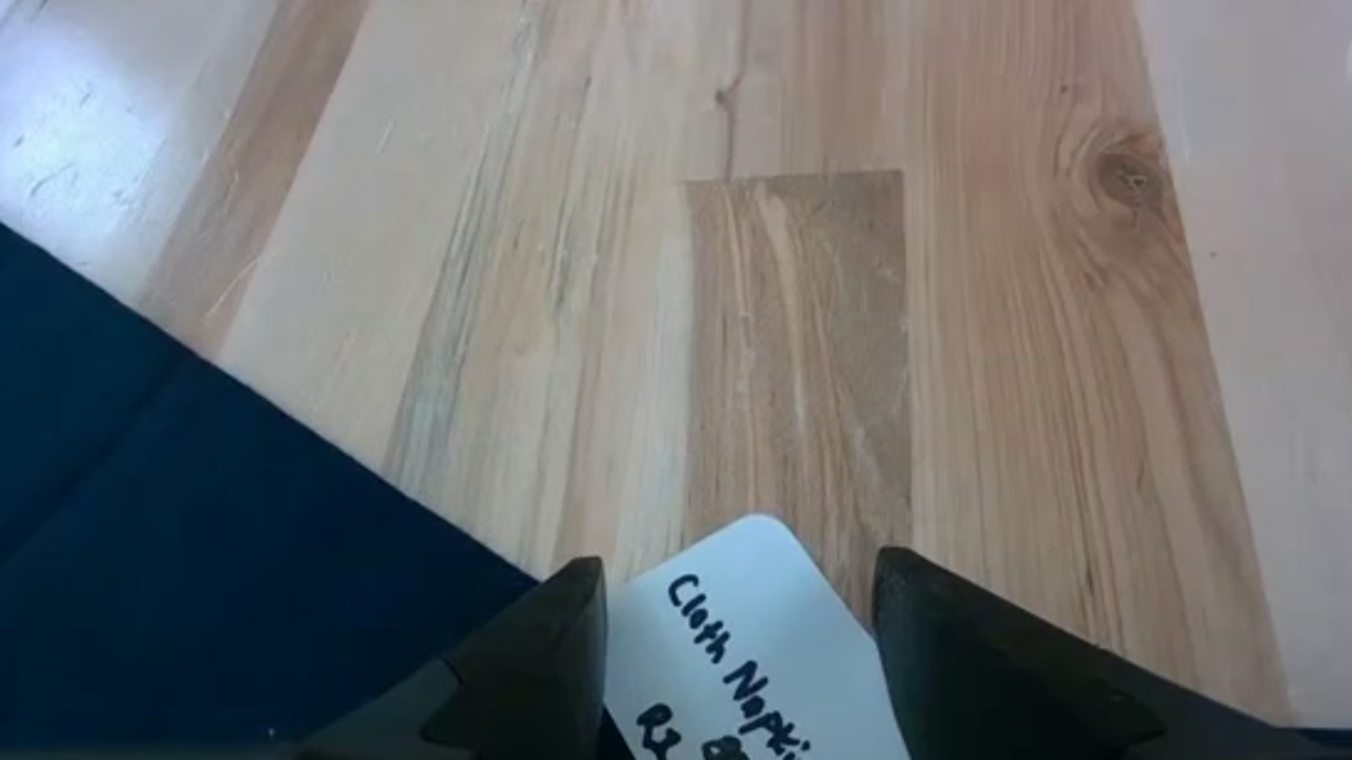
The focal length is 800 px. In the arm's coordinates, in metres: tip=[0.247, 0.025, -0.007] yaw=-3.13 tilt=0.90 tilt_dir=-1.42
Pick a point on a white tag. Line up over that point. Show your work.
White tag: at (744, 672)
Spot straight below the gripper: (738, 596)
Gap right in the image ≈ 0.000 m
Gap up in the image ≈ -0.011 m
Image right, in the arm's axes = (cos(yaw), sin(yaw)) = (cos(-3.13), sin(-3.13)) = (-1.000, -0.012)
Image up, in the arm's axes = (-sin(yaw), cos(yaw)) = (0.012, -1.000)
Move = gap right · image right + gap up · image up = 0.000 · (-1.000, -0.012) + (-0.011) · (0.012, -1.000) = (0.000, 0.011) m
New position = tip + move = (0.247, 0.025) + (0.000, 0.011) = (0.247, 0.036) m
Distance to move = √(0.000² + 0.011²) = 0.011 m
Lined up before moving (within 0.02 m)? 0.011 < 0.02, so yes
